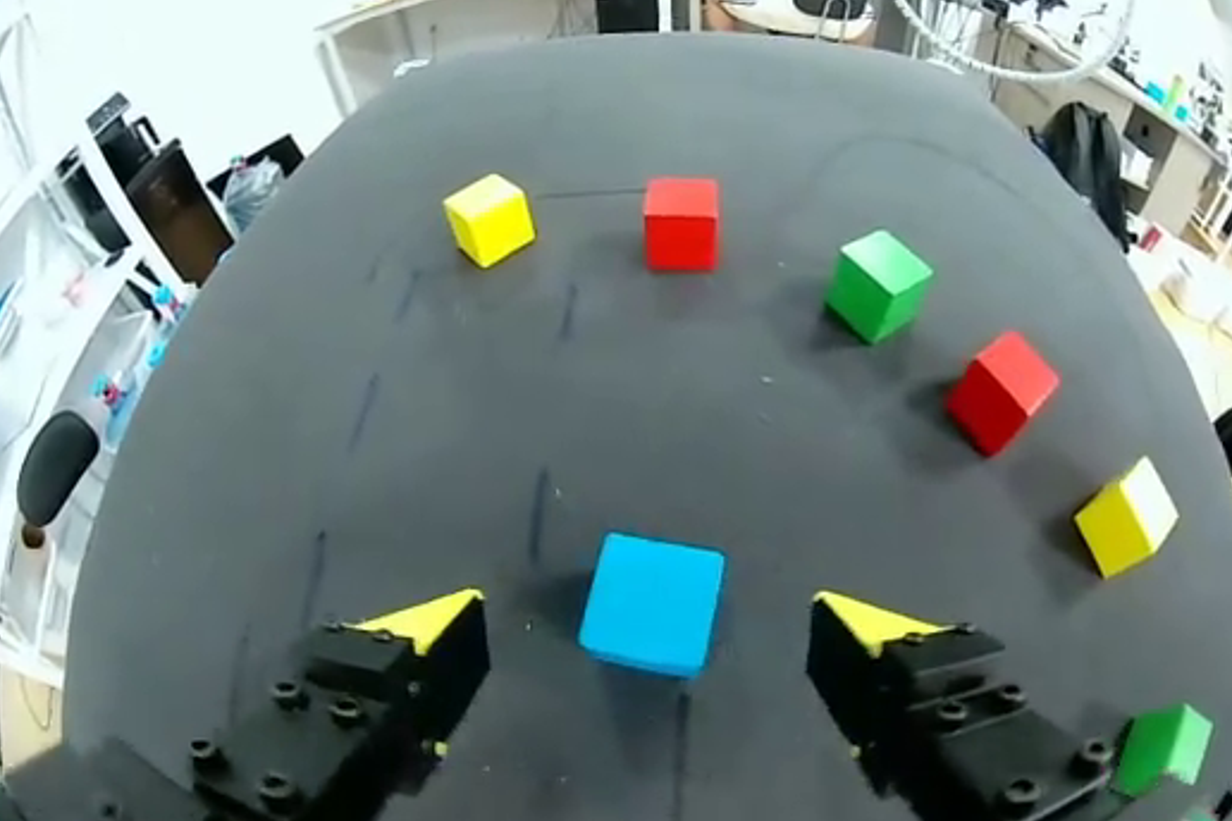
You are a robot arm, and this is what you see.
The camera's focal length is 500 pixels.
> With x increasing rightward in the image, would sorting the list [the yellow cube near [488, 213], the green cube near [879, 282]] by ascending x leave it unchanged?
yes
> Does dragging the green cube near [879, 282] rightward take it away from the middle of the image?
yes
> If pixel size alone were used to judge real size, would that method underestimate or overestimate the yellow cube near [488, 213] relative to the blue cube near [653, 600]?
underestimate
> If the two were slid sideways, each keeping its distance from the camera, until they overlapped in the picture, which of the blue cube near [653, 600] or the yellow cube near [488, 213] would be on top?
the blue cube
